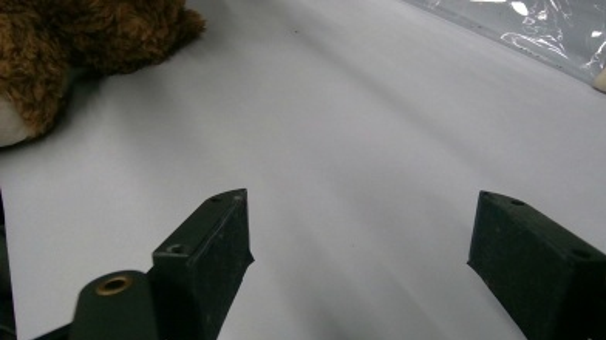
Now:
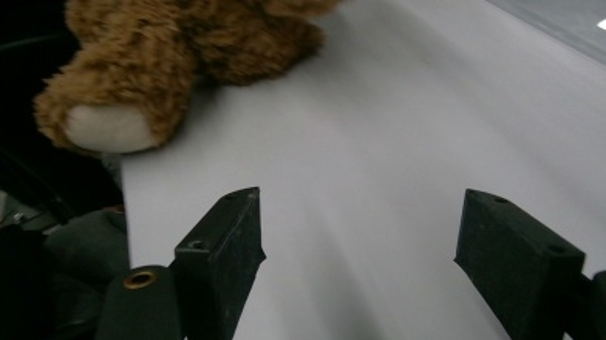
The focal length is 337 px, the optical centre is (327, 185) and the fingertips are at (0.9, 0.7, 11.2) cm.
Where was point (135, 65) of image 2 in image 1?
out of view
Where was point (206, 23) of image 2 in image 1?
[69, 10]
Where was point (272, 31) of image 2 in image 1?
[143, 15]
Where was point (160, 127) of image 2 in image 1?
[32, 115]
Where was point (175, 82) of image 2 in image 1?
[42, 69]
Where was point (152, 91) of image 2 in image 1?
[14, 78]
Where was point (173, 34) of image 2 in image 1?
[32, 21]
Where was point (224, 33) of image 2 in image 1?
[92, 19]
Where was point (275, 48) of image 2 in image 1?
[150, 32]
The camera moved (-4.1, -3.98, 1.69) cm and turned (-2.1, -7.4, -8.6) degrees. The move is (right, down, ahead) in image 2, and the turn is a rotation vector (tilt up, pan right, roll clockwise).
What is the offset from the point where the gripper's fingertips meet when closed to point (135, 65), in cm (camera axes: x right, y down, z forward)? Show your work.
Same point in image 1: out of view, so can't triangulate
Estimated depth ~ 19.2 cm
Right of the camera = (x - centre x) * depth / focal length = (135 - 327) * 19.2 / 337 = -10.9 cm
Down from the camera = (y - centre y) * depth / focal length = (65 - 185) * 19.2 / 337 = -6.8 cm
Offset = (right, down, depth) - fingertips = (-10.9, -6.8, 19.2) - (0.9, 0.7, 11.2) = (-11.8, -7.5, 8.0) cm
Between the fingers? no
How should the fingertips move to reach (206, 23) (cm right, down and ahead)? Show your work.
Same point in image 1: (69, 10)
Lens distortion: small
Corrected for the turn = (69, 10) rotated by (2.1, 7.4, 8.6) degrees = (155, -23)
Disparity in x = 155 - 206 = -51 px
Pixels from centre = 155 - 327 = -172 px
Depth = (focal length * move right - pixels from centre * move ahead) / disparity = (337 * (-4.1) - (-172) * 1.69) / (-51) = (-1381.7 - (-290.68)) / (-51) = -1091.02 / (-51) = 21.4 cm
Right of the camera = (x - centre x) * depth / focal length = (206 - 327) * 21.4 / 337 = -7.7 cm
Down from the camera = (y - centre y) * depth / focal length = (23 - 185) * 21.4 / 337 = -10.3 cm
Offset = (right, down, depth) - fingertips = (-7.7, -10.3, 21.4) - (0.9, 0.7, 11.2) = (-8.6, -11.0, 10.2) cm
Between the fingers? no
